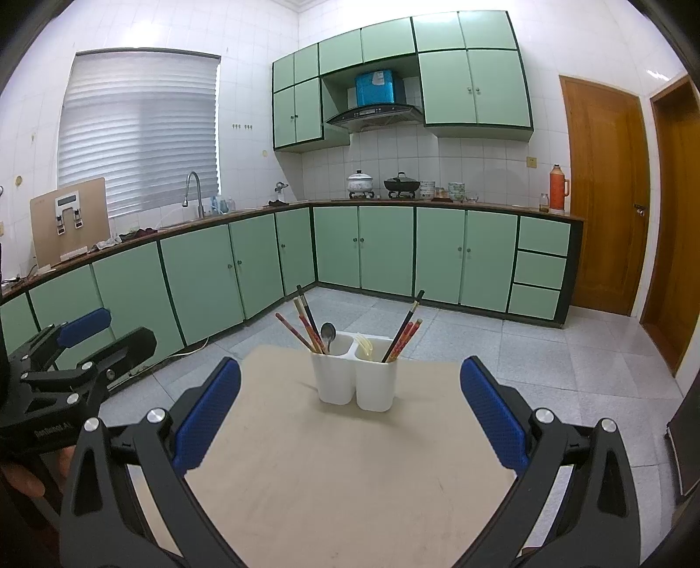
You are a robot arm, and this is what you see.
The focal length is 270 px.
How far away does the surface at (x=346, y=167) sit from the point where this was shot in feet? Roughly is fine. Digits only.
8
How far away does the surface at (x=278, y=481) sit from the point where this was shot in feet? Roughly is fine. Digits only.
1
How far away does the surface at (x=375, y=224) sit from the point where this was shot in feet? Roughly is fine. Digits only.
7
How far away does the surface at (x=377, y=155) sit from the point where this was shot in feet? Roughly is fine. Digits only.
8
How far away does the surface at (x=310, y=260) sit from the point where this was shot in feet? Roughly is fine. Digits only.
8
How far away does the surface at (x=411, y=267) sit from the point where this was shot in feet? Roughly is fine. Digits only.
6
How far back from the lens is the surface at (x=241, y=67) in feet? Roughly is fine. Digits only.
6
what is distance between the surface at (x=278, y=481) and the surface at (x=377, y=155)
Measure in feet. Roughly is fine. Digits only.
8
